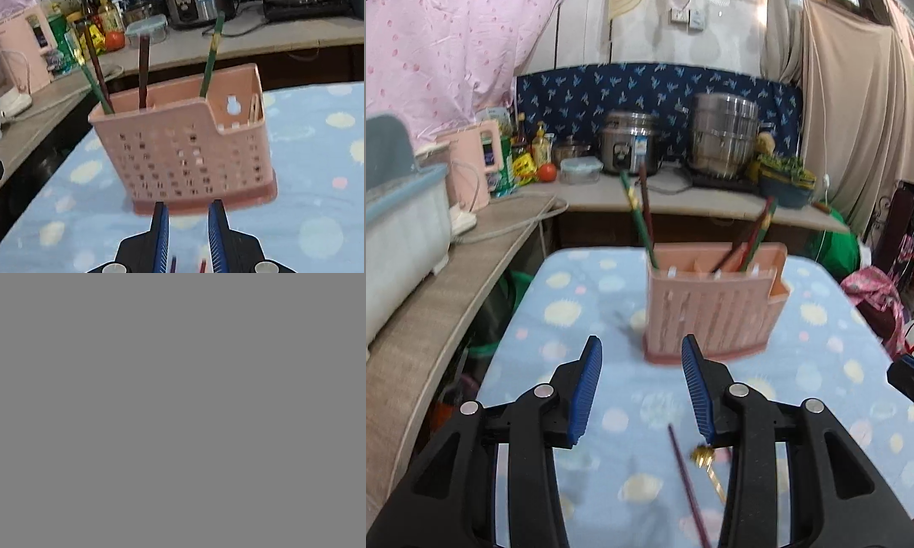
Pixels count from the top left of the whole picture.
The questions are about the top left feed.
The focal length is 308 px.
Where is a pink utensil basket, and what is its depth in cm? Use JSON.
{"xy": [185, 146], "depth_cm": 31.6}
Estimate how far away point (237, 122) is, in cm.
36.0
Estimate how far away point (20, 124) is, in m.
0.64
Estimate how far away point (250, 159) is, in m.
0.32
